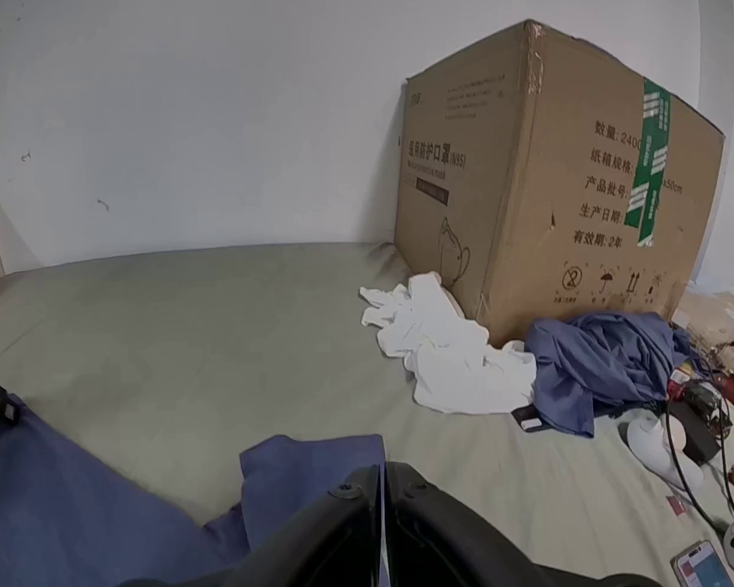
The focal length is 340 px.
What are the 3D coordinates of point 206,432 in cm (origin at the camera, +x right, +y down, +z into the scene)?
(-18.9, 15.7, 34.3)

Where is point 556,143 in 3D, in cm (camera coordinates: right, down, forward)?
(24.3, -20.1, 37.3)

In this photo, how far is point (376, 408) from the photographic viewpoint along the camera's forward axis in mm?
399

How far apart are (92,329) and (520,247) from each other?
75.7cm

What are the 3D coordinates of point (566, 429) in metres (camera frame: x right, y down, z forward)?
(0.251, 0.169, 0.356)

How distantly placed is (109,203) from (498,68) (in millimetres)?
1093

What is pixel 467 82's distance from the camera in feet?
1.626

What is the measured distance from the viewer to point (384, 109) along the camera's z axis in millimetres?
883

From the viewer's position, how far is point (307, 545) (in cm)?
5.9

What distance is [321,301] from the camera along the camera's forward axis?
0.657m

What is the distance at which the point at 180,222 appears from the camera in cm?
92.9

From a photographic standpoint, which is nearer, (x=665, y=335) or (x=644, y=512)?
(x=644, y=512)

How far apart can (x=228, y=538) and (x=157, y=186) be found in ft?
3.201

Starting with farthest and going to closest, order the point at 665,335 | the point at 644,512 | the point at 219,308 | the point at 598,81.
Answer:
1. the point at 219,308
2. the point at 665,335
3. the point at 598,81
4. the point at 644,512

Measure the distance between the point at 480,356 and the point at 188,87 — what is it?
99.6 centimetres

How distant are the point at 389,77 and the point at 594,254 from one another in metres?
0.735

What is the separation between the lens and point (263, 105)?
2.724 ft

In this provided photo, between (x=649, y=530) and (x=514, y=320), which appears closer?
(x=649, y=530)

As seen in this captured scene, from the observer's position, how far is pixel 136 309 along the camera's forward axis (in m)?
0.592

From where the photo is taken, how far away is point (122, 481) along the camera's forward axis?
0.261m

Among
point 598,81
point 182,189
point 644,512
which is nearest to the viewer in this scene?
point 644,512

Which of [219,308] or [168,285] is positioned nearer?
[219,308]

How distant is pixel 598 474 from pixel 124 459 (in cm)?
54.3
